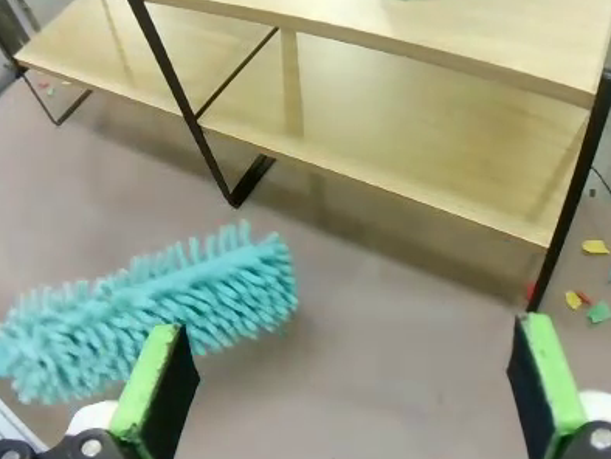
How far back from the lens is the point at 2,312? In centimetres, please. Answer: approx. 71.2 cm
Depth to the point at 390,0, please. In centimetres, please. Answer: approx. 37.9 cm
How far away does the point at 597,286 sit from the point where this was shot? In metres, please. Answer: approx. 0.573 m
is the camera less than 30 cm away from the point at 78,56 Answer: no
